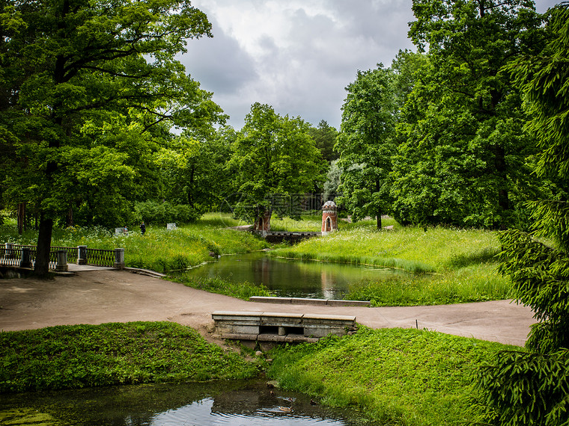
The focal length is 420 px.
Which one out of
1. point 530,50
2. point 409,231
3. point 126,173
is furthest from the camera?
point 409,231

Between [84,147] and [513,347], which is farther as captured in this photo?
[84,147]

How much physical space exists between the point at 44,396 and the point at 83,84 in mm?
13015

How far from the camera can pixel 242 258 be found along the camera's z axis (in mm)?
33052

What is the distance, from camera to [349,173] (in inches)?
1589

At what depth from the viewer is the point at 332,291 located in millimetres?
18551

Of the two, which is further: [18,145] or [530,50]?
[530,50]

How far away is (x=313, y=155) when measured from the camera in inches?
1972

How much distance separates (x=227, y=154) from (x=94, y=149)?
1752 inches

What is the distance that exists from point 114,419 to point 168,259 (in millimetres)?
18696

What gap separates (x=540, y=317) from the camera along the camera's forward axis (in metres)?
5.44

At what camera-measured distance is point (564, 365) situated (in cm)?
443

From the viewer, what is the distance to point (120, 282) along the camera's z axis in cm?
1834

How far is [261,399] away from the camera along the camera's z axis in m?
8.38

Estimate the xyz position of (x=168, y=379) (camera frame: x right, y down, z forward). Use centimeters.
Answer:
(-256, 368, 930)

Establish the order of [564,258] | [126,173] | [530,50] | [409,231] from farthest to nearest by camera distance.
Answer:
[409,231]
[530,50]
[126,173]
[564,258]

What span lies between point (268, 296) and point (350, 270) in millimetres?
10263

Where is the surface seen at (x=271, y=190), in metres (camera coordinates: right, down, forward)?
(-1.45, -2.51, 46.42)

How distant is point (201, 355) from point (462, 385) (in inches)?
227

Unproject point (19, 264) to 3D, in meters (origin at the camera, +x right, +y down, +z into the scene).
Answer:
(-12.98, 2.51, 20.44)

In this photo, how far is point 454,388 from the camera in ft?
25.9

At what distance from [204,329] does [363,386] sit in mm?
4837
